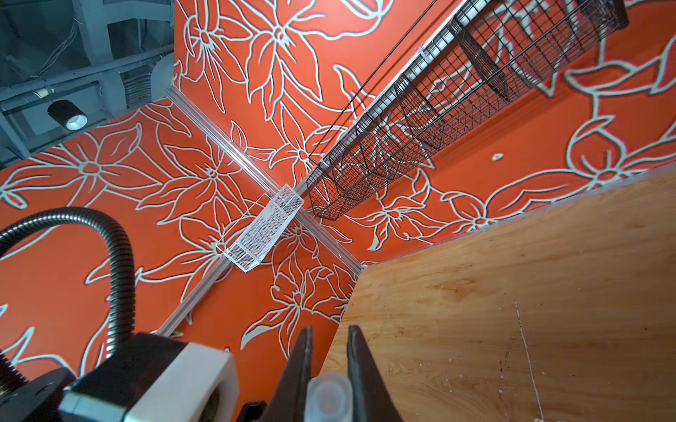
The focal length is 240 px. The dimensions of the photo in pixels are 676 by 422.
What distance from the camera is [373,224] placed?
0.805 meters

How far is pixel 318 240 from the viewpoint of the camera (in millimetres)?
949

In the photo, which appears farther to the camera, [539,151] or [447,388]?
[539,151]

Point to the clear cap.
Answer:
(329, 398)

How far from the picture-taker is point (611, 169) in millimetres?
428

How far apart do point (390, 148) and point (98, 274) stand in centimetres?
76.8

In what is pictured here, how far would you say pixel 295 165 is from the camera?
0.789 m

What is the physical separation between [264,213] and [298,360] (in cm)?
65.2

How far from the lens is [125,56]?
7.421 feet

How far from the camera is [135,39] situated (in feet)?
7.564

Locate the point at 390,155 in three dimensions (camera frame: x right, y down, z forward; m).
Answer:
(0.152, -0.115, 0.597)

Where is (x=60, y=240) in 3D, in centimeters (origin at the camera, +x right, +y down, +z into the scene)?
(-63.8, 8.0, 55.8)

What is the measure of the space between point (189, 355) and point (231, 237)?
73.3cm

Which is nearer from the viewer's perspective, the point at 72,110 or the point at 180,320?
the point at 180,320

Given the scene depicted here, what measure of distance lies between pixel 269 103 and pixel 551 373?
766 mm

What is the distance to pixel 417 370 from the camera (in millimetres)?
470

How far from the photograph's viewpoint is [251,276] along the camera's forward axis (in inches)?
29.91

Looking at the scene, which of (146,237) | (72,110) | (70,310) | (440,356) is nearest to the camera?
(440,356)
